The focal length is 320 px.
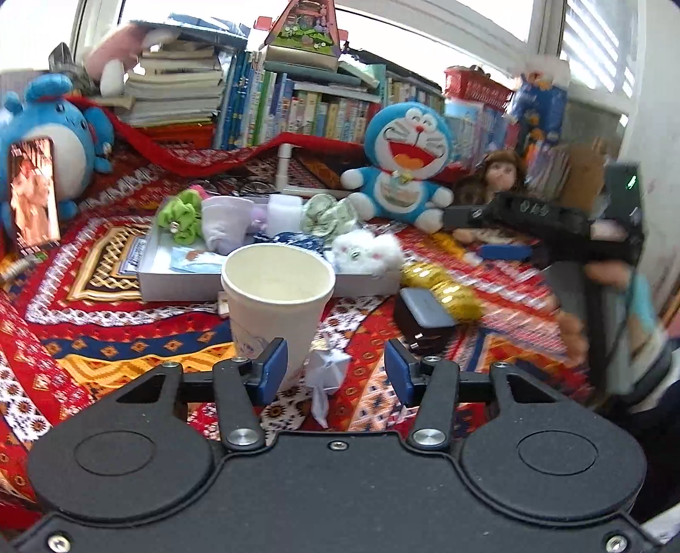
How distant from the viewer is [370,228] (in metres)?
0.567

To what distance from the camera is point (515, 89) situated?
2.708ft

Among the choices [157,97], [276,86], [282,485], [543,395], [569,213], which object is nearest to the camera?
[282,485]

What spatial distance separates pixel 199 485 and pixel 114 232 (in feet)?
1.503

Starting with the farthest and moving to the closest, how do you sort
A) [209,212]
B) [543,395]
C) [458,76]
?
[458,76] > [209,212] > [543,395]

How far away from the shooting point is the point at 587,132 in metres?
0.755

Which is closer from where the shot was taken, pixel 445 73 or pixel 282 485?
pixel 282 485

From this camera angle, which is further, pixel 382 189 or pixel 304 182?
pixel 304 182

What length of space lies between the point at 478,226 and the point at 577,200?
0.896 m

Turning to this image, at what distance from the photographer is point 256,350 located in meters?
0.204

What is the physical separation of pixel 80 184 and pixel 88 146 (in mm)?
65

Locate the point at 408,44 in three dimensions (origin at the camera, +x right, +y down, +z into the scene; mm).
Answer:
(212, -672, 765)

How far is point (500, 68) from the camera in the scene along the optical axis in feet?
2.763

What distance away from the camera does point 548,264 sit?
0.236 metres

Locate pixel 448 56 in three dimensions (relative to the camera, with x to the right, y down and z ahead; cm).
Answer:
(35.8, -68.2, 81.2)

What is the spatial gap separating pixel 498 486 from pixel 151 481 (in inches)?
2.46

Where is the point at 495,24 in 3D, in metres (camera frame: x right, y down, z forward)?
(0.524, -0.811, 0.720)

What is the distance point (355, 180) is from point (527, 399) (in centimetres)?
54.7

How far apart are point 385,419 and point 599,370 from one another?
17.9 cm

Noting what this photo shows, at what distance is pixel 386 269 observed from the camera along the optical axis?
0.365 m

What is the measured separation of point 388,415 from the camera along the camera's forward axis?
0.755 ft

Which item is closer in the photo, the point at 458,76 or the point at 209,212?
the point at 209,212

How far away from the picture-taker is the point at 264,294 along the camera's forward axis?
23.5 cm
